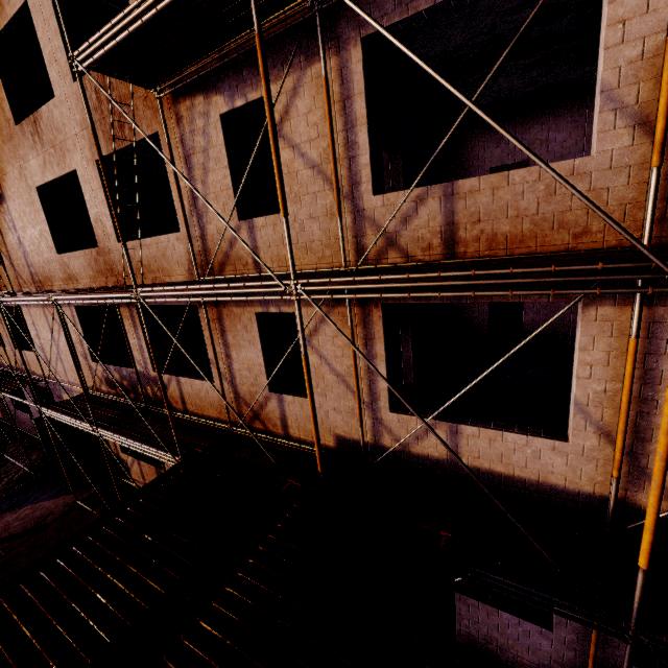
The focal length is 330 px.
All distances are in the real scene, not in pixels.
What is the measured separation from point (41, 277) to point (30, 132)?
5154 millimetres

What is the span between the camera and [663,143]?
3562 millimetres

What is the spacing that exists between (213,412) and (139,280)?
437 cm

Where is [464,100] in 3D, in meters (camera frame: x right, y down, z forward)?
(1.20, -2.14, 3.06)

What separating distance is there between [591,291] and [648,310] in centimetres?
201

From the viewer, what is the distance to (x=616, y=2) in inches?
142

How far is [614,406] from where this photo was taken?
184 inches

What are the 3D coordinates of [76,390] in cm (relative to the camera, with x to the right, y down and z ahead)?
(-1101, 243, 1429)

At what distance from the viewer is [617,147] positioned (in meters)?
3.93

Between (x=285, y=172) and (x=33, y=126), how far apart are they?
9594 mm

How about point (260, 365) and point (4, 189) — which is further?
point (4, 189)

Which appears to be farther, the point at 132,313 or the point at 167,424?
the point at 132,313

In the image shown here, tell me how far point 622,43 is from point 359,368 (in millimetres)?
5584

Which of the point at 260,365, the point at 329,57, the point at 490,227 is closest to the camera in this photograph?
the point at 490,227

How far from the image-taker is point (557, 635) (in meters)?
6.13

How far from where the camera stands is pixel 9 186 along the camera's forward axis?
12.0 metres

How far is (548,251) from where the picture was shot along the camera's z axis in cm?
455

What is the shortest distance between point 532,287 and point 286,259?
4391mm

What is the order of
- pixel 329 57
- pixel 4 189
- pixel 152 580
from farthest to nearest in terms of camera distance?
pixel 4 189, pixel 329 57, pixel 152 580

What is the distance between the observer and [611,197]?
161 inches

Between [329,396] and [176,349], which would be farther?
[176,349]

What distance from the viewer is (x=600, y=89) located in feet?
12.7

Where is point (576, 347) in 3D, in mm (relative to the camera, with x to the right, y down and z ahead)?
(3485, 187, 4797)
